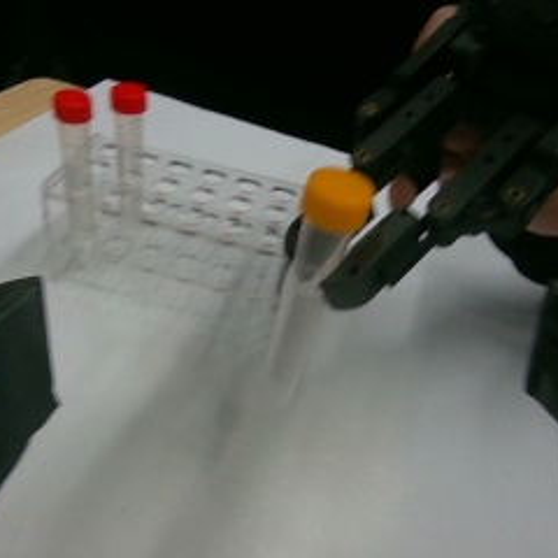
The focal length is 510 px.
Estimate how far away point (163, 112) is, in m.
0.551
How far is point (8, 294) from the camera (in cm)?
7.9
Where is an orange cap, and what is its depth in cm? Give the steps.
Position in the image: (338, 191)
Edge pixels: (304, 191), (369, 208)
Size in the image = sqrt((369 - 304)^2 + (208 - 191)^2) = 67 px
True size: about 2.0 cm
Depth = focal length * true size / size in the image = 510 * 2.0 / 67 = 15.2 cm
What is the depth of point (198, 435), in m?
0.272
